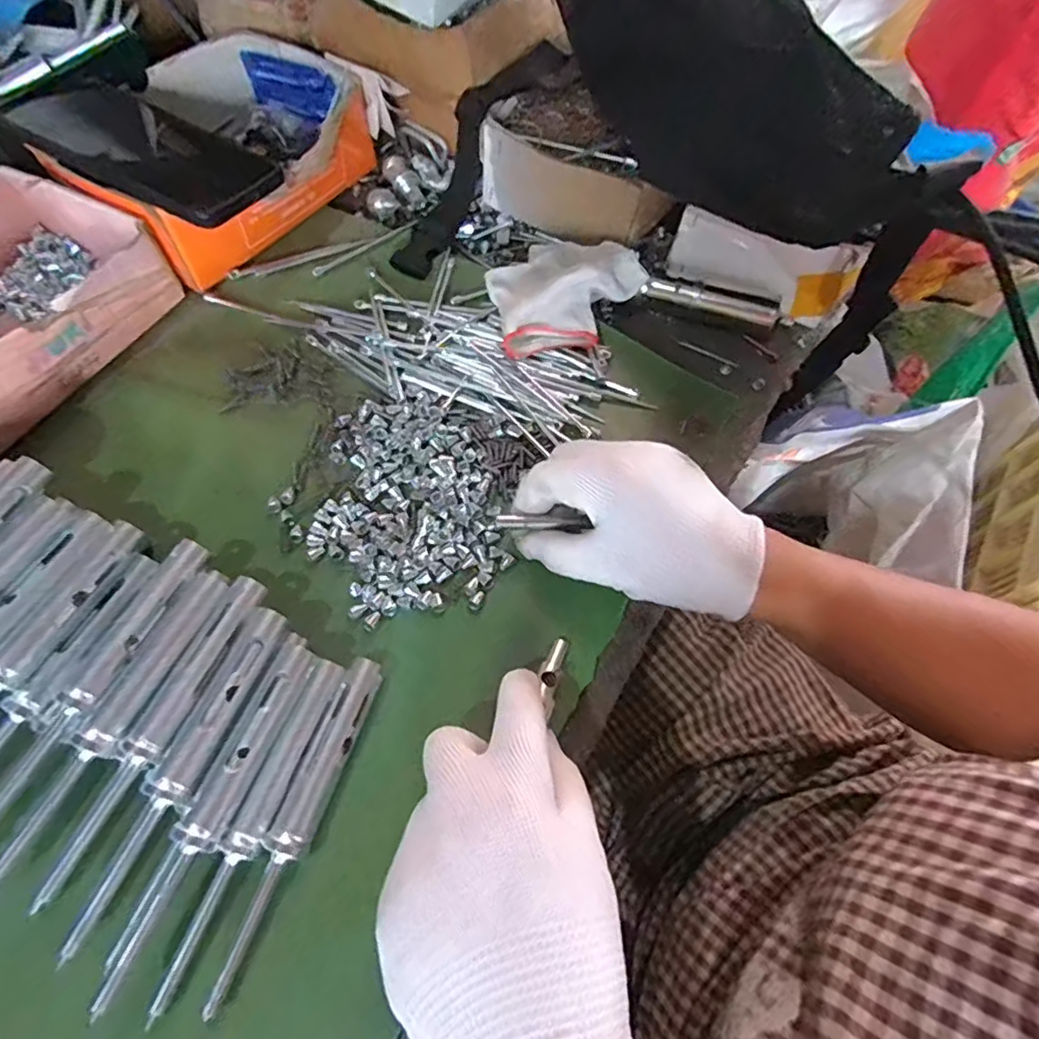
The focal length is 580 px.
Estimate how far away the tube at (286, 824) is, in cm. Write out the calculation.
Endpoints: (373, 664), (202, 1016)
True size ≈ 17.4 cm
Size in the image = √((373 - 202)² + (1016 - 664)²) = 391 px
Depth = focal length × true size / size in the image = 580 × 17.4 / 391 = 25.8 cm
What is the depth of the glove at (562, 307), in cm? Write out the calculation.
Endpoints: (484, 279), (648, 279)
True size ≈ 11.2 cm
Size in the image = 648 - 484 = 164 px
Depth = focal length × true size / size in the image = 580 × 11.2 / 164 = 39.6 cm
